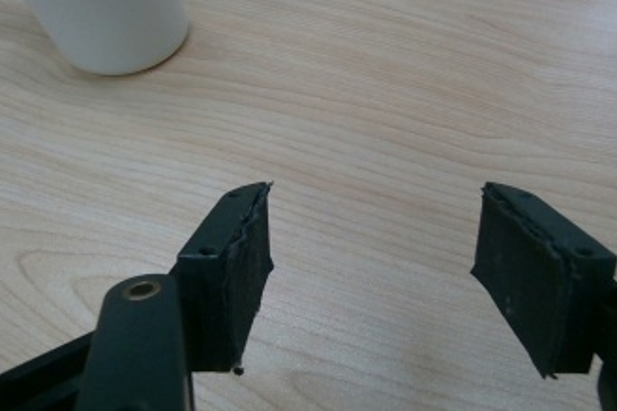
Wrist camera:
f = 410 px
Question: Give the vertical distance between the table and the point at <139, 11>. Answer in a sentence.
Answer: Its height is 3.2 cm.

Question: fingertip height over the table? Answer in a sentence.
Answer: I'd estimate 4.9 cm.

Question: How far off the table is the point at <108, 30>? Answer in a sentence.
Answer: Its height is 2.8 cm.

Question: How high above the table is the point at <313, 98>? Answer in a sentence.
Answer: Its height is 0.0 cm.

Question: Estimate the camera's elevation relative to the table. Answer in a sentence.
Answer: It's 14.4 cm up.

